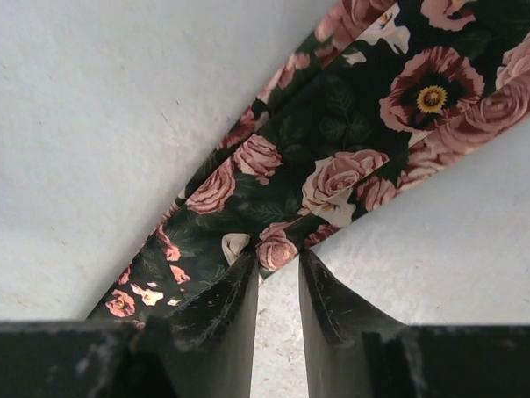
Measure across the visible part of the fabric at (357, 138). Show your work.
Real size ≈ 5.5 cm
Edges: (301, 44), (392, 198)
Size in pixels = √((392 - 301)² + (198 - 44)²) = 179 px
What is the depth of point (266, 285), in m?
0.17
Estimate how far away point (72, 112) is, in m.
0.12
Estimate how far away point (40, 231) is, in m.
0.16
